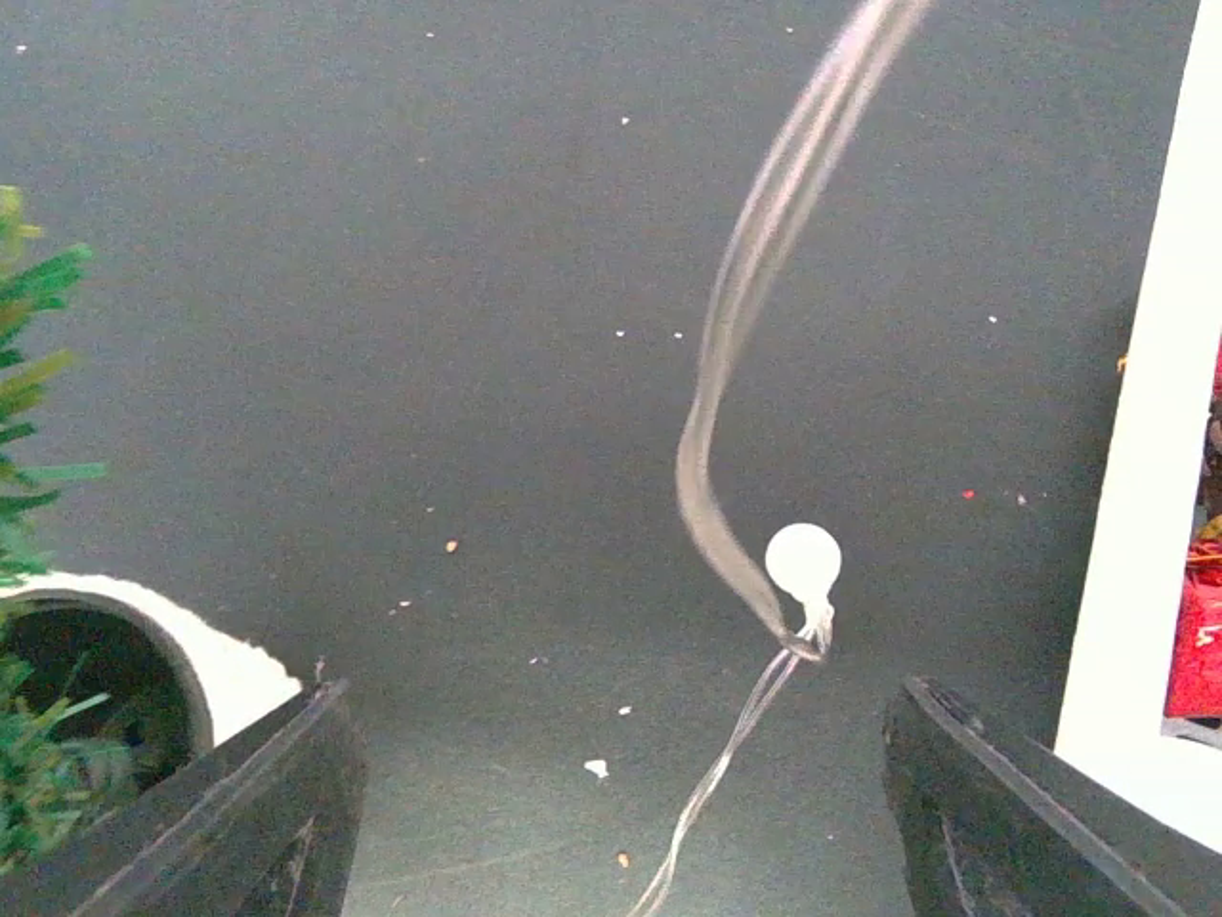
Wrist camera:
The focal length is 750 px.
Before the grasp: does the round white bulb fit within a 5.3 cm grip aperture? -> yes
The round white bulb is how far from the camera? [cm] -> 23.5
